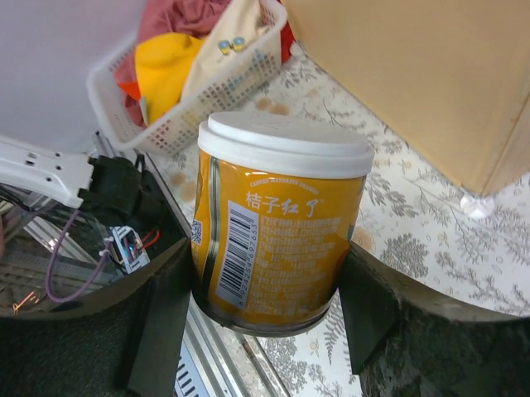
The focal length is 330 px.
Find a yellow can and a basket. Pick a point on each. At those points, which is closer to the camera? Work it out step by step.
Yellow can: pixel (280, 185), depth: about 9.6 cm
Basket: pixel (174, 131), depth: about 54.4 cm
Comparison: 9.6 < 54.4
Answer: yellow can
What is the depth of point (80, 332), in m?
0.06
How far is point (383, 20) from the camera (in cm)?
30.2
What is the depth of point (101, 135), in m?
0.71
